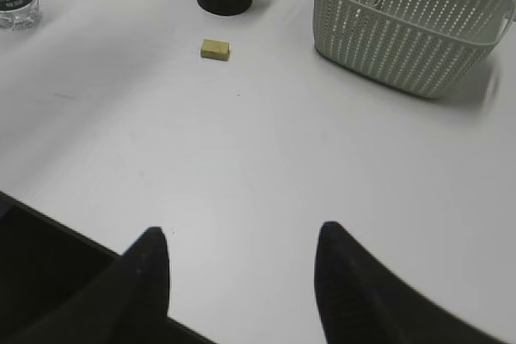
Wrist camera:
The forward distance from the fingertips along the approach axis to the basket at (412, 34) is 34.4 centimetres.
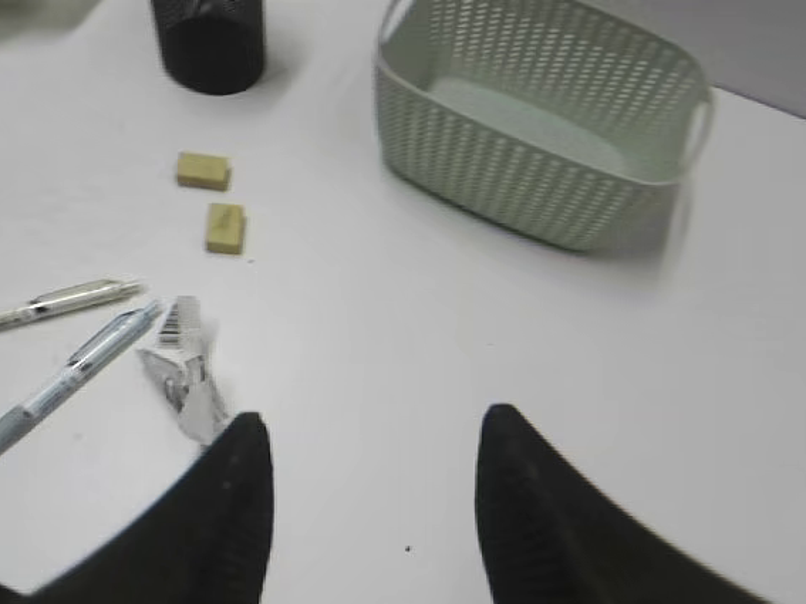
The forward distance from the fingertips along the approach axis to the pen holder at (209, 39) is 40.8 centimetres.
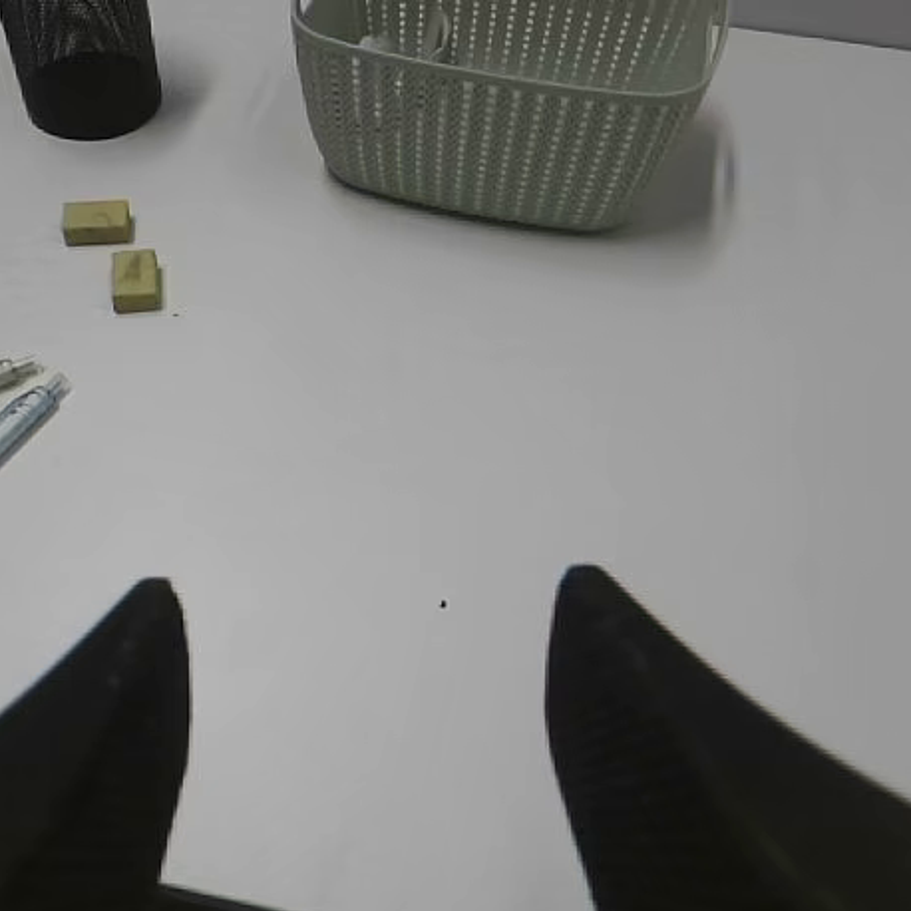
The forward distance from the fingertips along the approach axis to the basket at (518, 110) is 36.8 centimetres.
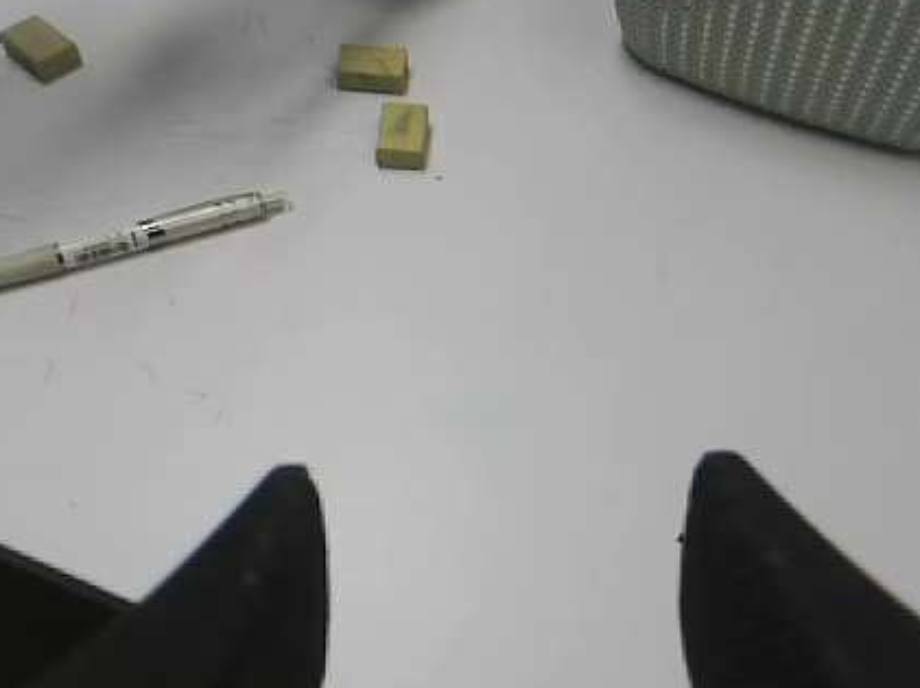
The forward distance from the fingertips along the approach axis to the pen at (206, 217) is 32.5 centimetres.
